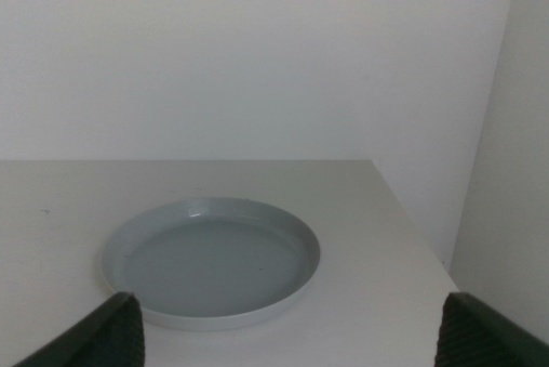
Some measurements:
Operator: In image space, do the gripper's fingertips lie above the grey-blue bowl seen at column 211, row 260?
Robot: No.
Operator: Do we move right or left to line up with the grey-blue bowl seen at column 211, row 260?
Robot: Left.
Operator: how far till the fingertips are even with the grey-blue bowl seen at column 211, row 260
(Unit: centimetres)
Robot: 28.8 cm.
